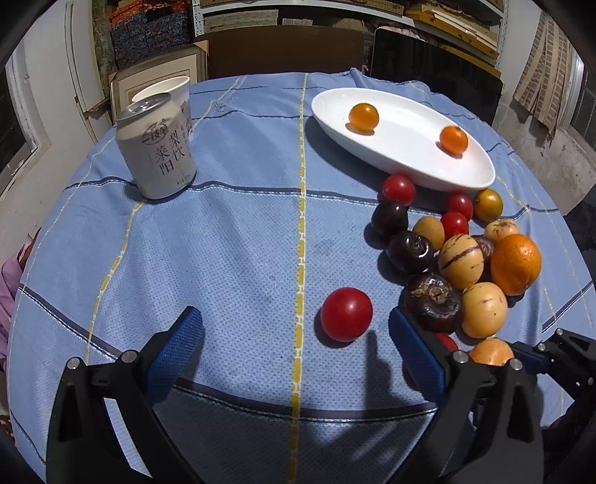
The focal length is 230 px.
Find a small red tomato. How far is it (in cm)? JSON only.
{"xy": [346, 311], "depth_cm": 11.3}
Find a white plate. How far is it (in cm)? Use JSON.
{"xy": [402, 145], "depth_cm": 24.7}
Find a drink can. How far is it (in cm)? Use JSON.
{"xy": [152, 135], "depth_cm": 13.7}
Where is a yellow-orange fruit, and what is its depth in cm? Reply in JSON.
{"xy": [460, 256], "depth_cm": 12.2}
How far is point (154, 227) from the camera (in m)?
0.170
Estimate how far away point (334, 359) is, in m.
0.120
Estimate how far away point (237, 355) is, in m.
0.118
